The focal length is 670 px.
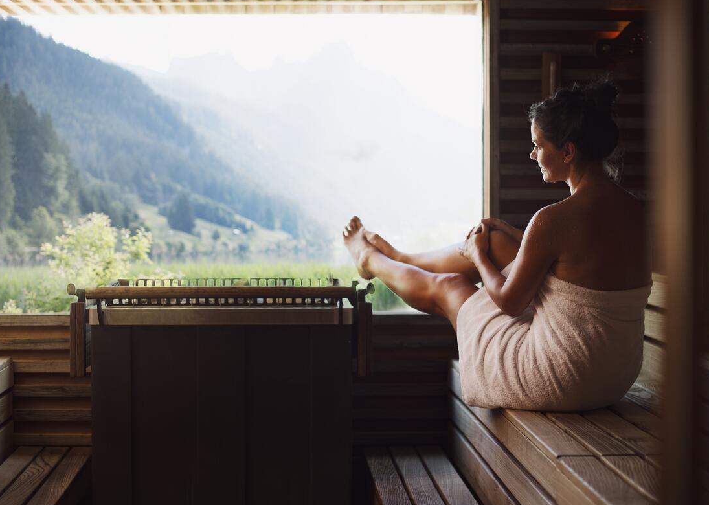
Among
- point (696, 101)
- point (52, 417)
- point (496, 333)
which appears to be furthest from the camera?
point (52, 417)

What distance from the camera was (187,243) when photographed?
3.21 metres

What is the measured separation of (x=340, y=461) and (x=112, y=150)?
184 cm

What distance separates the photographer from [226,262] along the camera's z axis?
322 centimetres

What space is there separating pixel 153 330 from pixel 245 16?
1.63 m

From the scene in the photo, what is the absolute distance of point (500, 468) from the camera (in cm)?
209

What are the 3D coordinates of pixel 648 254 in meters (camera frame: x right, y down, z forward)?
(0.92, 0.01, 2.09)

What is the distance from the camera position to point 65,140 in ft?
10.3

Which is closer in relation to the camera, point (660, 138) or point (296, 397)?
point (660, 138)

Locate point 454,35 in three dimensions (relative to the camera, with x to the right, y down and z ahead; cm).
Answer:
(47, -102, 314)

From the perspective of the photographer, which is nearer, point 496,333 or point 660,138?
point 660,138

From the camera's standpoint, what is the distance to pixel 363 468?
10.0 feet

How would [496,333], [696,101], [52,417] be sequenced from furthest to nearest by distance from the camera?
[52,417] → [496,333] → [696,101]

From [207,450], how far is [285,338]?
1.60 ft

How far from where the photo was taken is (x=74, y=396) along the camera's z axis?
9.86ft

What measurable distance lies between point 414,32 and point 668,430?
107 inches

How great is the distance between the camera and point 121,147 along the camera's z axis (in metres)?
3.18

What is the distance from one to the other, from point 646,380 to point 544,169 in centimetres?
92

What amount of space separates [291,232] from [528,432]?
1.70 metres

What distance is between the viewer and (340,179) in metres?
3.20

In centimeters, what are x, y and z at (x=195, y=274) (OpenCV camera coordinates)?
(-76, 11, 320)

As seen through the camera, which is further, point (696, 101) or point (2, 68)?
point (2, 68)

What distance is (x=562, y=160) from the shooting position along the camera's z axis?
2.15 metres
